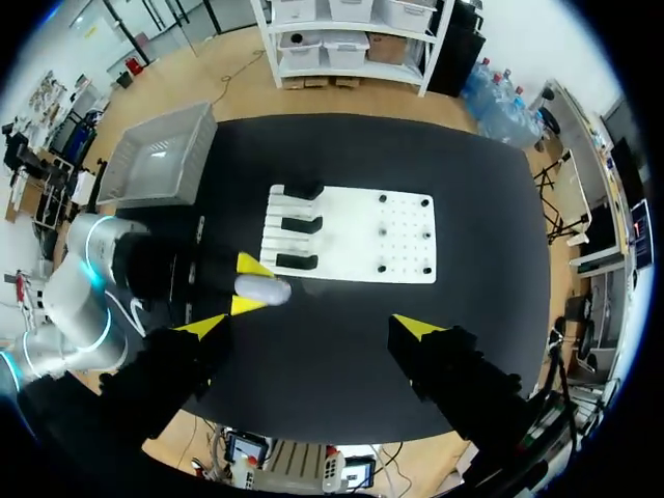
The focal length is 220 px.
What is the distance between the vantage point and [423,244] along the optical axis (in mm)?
342

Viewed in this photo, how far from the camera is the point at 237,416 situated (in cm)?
29.9

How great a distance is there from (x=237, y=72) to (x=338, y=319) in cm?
229.1

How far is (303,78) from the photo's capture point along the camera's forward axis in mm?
1369

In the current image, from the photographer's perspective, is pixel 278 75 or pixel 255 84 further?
pixel 255 84

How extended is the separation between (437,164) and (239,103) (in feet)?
5.46

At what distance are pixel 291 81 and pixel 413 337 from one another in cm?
186.6

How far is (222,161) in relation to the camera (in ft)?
1.35

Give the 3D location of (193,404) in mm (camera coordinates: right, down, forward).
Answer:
(-261, 338, 306)

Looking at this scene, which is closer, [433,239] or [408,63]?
[433,239]

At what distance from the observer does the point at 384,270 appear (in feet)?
1.07

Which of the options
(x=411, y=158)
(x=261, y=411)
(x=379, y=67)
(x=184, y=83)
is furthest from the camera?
(x=184, y=83)

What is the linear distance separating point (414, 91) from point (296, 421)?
2030 mm

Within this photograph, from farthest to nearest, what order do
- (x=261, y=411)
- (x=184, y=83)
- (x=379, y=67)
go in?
(x=184, y=83) → (x=379, y=67) → (x=261, y=411)

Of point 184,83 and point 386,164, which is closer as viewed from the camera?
point 386,164

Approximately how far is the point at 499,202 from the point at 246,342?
22.69 inches

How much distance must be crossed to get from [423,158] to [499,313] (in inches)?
13.81

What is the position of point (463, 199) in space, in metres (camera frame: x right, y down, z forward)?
(0.283, -0.083, 0.357)

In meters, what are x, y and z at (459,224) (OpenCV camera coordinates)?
(0.261, -0.033, 0.349)

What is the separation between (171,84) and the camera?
1634 millimetres

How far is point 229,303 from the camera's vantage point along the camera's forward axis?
348 millimetres

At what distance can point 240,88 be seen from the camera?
57.65 inches

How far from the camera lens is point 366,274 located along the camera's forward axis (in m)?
0.34
